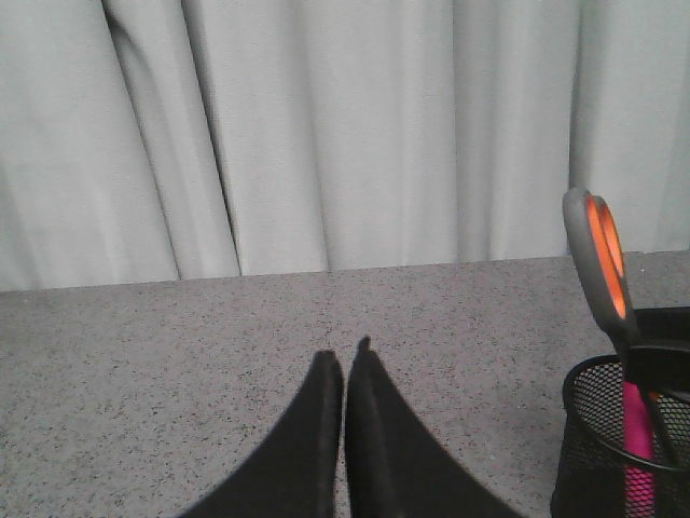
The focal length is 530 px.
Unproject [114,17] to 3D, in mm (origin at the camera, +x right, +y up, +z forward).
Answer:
(-225, 213, 522)

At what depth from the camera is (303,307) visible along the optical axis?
56.7 cm

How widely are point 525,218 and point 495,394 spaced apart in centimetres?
25.4

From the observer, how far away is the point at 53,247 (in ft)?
2.02

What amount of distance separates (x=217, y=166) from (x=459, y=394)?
0.34 metres

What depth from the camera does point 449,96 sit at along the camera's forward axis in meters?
0.55

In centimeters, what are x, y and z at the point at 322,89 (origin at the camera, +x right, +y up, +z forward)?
(-2.5, 16.3, 58.5)

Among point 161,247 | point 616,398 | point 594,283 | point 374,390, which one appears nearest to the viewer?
point 374,390

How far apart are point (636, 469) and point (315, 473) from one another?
0.26m

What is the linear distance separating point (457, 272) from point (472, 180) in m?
0.11

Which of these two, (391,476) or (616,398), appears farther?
(616,398)

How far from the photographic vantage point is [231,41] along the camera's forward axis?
0.52 metres

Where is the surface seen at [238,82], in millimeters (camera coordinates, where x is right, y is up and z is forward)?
(-107, 154, 532)

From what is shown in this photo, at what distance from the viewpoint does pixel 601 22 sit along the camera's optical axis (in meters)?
0.55

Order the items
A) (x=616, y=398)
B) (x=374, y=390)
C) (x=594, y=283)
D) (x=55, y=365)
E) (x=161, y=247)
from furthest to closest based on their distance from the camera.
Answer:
(x=161, y=247), (x=55, y=365), (x=616, y=398), (x=594, y=283), (x=374, y=390)

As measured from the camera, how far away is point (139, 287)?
61.6 cm

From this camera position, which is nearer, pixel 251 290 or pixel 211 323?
pixel 211 323

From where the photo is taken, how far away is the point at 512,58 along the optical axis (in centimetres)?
54.5

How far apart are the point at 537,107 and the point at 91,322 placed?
52.0cm

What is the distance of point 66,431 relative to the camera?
0.42m

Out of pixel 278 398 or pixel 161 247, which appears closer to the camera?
pixel 278 398

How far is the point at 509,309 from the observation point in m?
0.55

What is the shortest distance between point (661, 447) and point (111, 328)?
0.48 metres
